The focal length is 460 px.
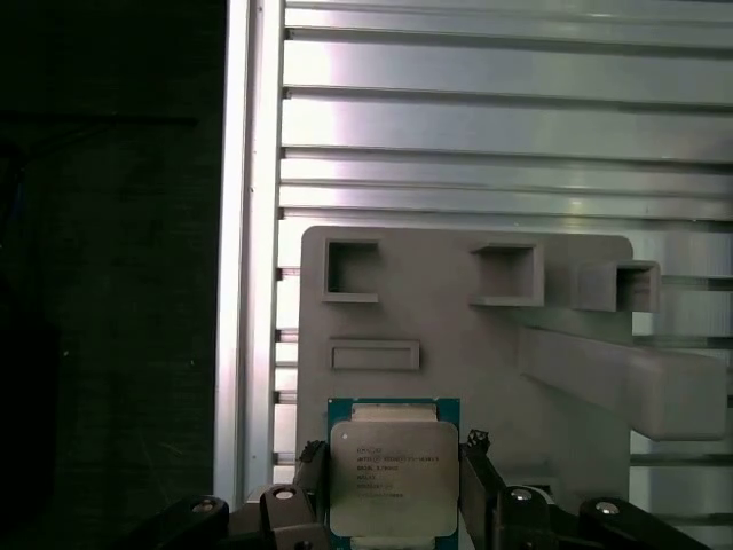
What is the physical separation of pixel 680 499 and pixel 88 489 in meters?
1.263

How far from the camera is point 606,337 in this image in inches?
11.68

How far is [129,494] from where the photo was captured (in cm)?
111.2

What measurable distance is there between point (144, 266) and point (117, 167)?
25.7 centimetres

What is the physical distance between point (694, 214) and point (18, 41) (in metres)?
1.477

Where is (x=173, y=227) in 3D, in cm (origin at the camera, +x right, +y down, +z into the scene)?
(-47.8, -13.4, 112.9)

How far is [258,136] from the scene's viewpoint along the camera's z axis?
298 millimetres

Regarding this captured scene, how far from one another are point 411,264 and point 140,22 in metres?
1.214

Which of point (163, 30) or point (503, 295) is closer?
point (503, 295)

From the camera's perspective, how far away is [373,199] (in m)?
0.300

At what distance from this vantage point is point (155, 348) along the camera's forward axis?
1121mm

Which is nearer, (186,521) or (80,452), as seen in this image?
(186,521)

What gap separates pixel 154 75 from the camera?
3.710 ft

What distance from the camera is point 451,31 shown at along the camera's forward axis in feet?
0.992

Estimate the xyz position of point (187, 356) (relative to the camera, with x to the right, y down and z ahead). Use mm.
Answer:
(-441, 187, 1122)

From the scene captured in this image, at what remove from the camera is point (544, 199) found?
30.3 cm

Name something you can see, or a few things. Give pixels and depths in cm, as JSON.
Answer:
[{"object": "cpu", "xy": [393, 477], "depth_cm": 14.9}, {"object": "grey fixture", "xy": [458, 332], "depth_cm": 29.3}]

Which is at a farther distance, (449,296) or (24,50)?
(24,50)
